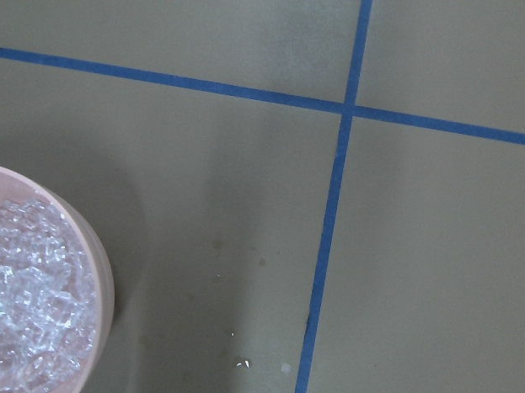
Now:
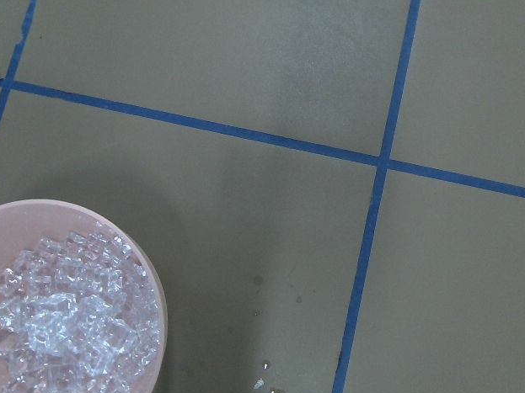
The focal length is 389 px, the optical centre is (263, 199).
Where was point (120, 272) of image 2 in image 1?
[61, 241]
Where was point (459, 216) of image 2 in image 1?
[432, 164]
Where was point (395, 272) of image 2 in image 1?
[364, 227]
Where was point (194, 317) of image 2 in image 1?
[149, 287]
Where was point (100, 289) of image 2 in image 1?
[39, 261]
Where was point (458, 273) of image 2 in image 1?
[432, 226]
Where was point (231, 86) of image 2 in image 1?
[178, 32]
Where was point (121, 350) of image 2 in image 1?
[67, 324]
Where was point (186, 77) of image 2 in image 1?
[128, 24]
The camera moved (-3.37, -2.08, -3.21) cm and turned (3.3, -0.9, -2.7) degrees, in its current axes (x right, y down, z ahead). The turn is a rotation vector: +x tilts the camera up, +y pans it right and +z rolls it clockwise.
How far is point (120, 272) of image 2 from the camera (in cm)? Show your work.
In image 1: (61, 241)
Lens distortion: small
Without the rotation = (61, 241) rotated by (-3.3, 0.9, 2.7) degrees = (65, 254)
Disparity in x = 65 − 120 = -55 px
Pixels from centre = 65 − 263 = -198 px
Depth = (focal length × move right − pixels from centre × move ahead) / disparity = (389 × (-3.37) − (-198) × (-3.21)) / (-55) = (-1310.93 − 635.58) / (-55) = -1946.51 / (-55) = 35.4 cm
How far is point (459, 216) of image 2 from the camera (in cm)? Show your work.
In image 1: (432, 164)
Lens distortion: small
Without the rotation = (432, 164) rotated by (-3.3, 0.9, 2.7) degrees = (440, 194)
Disparity in y = 194 − 216 = -22 px
Pixels from centre = 194 − 199 = -5 px
Depth = (focal length × move down − pixels from centre × move ahead) / disparity = (389 × (-2.08) − (-5) × (-3.21)) / (-22) = (-809.12 − 16.05) / (-22) = -825.17 / (-22) = 37.5 cm
